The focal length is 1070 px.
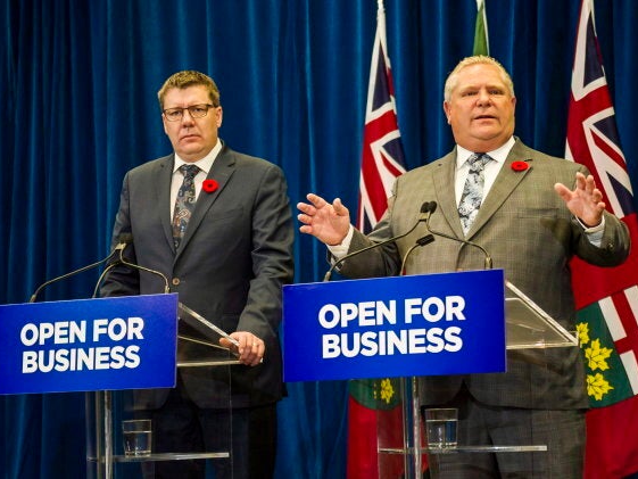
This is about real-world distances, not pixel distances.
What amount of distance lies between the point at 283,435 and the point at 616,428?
5.22ft

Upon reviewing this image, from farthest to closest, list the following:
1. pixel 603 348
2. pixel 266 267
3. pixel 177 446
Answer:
pixel 603 348
pixel 266 267
pixel 177 446

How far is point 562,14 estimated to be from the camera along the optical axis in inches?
184

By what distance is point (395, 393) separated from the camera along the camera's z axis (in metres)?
2.38

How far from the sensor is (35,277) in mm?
5449

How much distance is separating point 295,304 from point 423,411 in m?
0.38

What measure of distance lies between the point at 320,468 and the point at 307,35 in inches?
80.5

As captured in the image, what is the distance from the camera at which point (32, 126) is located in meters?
5.58

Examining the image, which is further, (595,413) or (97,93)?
(97,93)

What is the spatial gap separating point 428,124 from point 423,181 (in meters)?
1.65

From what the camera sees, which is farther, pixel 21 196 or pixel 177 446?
pixel 21 196

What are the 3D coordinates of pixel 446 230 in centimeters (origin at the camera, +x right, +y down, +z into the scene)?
(37, -3, 311)

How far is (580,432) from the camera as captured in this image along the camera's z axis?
102 inches

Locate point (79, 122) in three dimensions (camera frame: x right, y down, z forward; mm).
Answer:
(-1236, -604, 5522)

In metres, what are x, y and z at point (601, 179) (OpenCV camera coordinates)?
(1.10, -0.24, 4.18)

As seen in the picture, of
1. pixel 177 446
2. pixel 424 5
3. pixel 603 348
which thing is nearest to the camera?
pixel 177 446

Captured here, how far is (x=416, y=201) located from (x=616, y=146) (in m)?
1.33

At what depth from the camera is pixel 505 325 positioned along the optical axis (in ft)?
7.51

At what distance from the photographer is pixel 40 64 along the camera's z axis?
5649 millimetres

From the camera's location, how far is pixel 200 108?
3689 millimetres

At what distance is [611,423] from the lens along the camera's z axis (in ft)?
13.4

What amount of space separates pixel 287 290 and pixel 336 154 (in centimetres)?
264

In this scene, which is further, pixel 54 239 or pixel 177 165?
pixel 54 239
